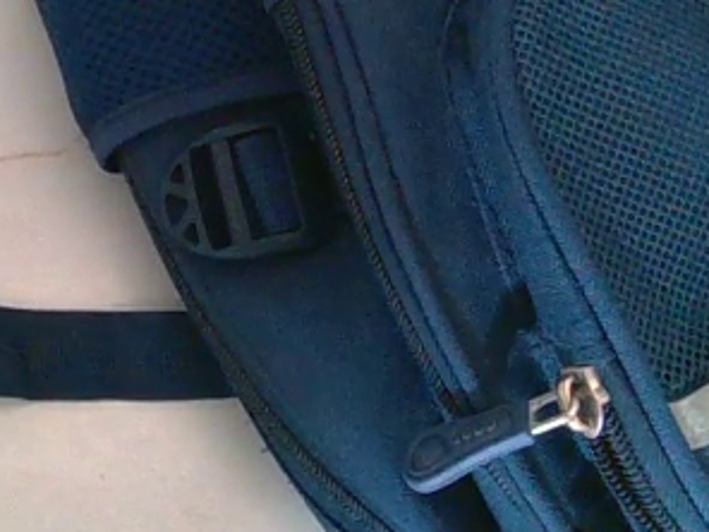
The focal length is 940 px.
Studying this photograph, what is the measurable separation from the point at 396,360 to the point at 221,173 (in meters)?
0.06

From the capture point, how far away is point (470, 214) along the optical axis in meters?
0.20

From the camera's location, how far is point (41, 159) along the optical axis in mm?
267

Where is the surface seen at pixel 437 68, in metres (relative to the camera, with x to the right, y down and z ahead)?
(0.018, -0.042, 0.201)

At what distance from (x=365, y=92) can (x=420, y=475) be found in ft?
0.26

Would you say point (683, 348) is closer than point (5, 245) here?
Yes

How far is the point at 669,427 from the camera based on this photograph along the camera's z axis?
18.6cm

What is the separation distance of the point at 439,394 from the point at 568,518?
35mm

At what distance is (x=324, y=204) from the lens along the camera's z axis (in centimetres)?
23.0

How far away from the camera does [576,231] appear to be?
0.611 feet

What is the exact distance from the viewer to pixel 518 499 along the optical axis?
8.20 inches

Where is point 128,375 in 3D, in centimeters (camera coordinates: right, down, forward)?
(-6.2, 3.0, 25.9)

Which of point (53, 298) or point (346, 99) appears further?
point (53, 298)

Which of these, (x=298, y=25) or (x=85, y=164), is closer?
(x=298, y=25)

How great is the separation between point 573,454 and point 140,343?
0.12 metres

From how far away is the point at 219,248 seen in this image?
231 millimetres

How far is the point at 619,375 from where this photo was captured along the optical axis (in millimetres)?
187

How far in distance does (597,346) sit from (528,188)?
32 mm

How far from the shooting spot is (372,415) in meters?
0.23

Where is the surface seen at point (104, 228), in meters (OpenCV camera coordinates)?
(-0.073, -0.011, 0.268)

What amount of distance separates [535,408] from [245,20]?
4.38 inches
